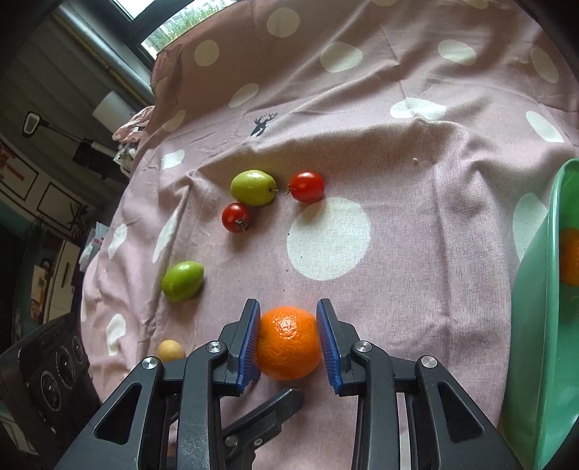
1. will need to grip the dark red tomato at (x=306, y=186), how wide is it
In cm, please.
~3.0 centimeters.
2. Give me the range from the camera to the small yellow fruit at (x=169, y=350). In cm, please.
~16.3 centimeters.
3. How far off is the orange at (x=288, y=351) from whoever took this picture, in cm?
~10.6 centimeters.
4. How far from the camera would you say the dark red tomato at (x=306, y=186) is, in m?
~0.174 meters.
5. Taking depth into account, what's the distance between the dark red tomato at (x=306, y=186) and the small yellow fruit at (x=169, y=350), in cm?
~18.5 centimeters.
